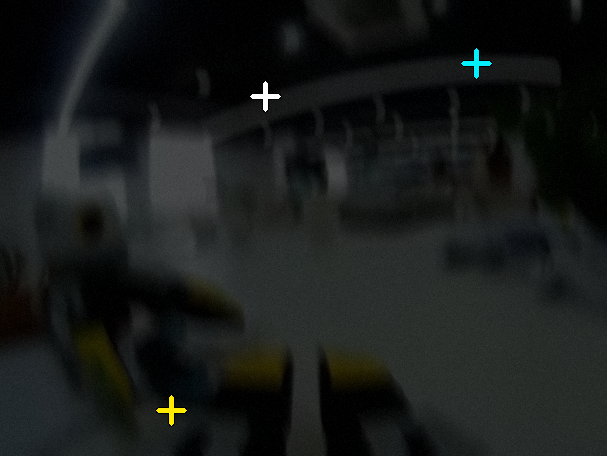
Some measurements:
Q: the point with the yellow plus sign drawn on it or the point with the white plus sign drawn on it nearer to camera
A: point with the yellow plus sign drawn on it
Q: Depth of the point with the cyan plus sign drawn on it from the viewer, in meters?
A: 2.84
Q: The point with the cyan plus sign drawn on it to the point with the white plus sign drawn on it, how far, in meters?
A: 3.73
